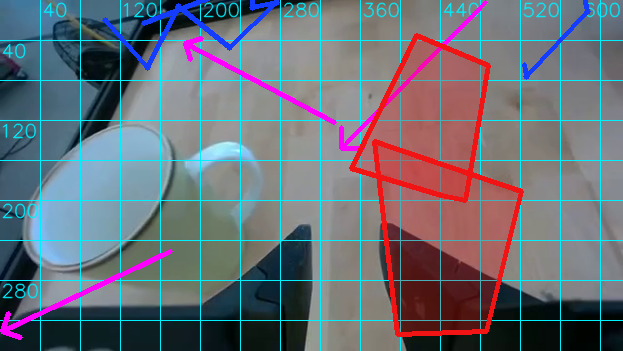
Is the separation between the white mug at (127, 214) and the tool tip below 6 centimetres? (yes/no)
no
